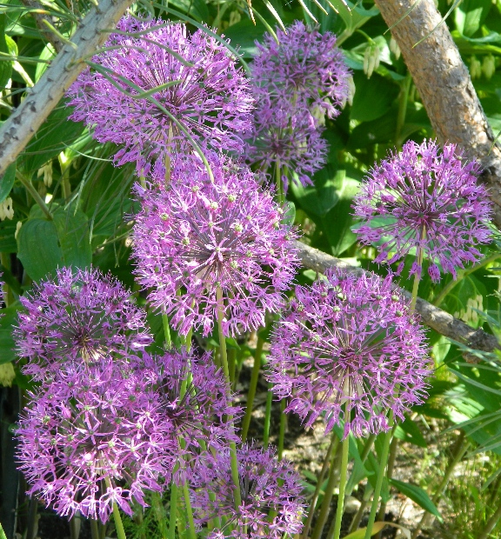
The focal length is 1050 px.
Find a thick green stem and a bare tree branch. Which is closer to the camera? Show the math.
Thick green stem: pixel (228, 380), depth: about 56.9 cm
Bare tree branch: pixel (421, 304), depth: about 65.8 cm
Compare the depths: 56.9 < 65.8
Closer to the camera: thick green stem
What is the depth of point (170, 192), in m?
0.552
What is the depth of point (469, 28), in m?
0.922
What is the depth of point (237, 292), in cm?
56.2
